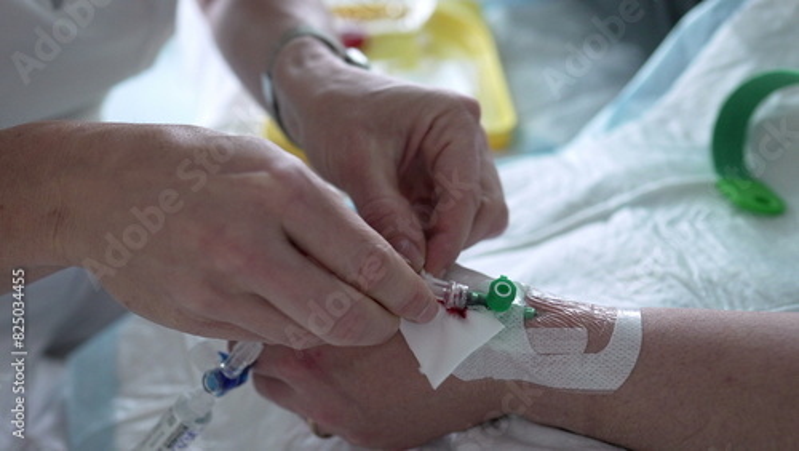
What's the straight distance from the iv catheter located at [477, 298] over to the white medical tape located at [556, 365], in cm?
4.2 centimeters

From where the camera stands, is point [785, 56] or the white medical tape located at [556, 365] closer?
The white medical tape located at [556, 365]

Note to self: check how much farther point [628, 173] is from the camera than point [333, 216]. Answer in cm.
18.1 centimeters

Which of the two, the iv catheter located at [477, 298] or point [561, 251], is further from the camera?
Point [561, 251]

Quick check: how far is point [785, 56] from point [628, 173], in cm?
10.6 centimeters

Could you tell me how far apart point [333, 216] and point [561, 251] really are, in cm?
17.6 centimeters

